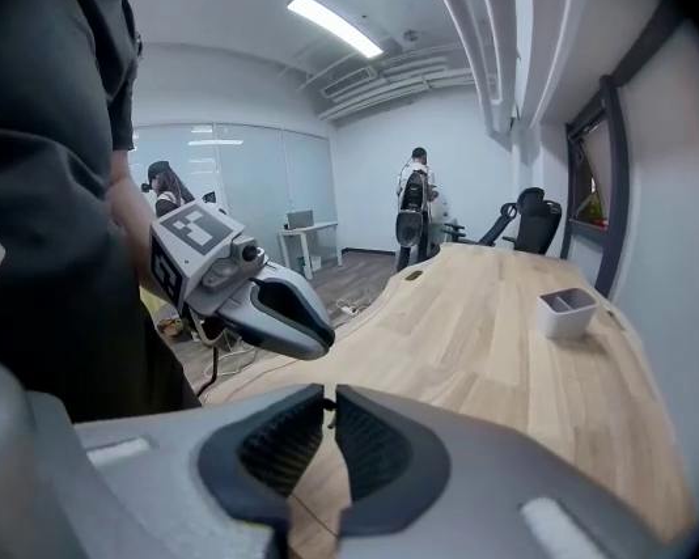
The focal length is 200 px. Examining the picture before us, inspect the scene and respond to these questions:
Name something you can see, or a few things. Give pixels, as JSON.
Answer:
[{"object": "small white container", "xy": [567, 309]}]

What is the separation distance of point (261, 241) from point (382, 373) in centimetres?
294.2

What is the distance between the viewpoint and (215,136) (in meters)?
1.95

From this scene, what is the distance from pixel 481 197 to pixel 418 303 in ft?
10.21

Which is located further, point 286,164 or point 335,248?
point 335,248

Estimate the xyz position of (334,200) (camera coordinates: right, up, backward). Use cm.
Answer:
(-29.6, 165.0, -398.3)

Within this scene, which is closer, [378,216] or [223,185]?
[223,185]

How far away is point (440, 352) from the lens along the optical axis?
1.108ft

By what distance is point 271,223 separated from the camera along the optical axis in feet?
9.47

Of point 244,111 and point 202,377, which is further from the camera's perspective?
point 244,111

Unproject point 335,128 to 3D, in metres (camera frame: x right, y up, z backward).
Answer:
(-0.223, 3.155, -3.578)

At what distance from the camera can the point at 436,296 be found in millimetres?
548

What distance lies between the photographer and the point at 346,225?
13.651 feet

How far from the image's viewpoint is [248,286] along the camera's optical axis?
0.587ft

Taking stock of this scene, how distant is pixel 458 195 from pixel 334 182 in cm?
242.0

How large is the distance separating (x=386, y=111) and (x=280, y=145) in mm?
1994

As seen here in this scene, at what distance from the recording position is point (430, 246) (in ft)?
9.79

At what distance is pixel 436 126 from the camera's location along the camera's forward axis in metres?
2.65
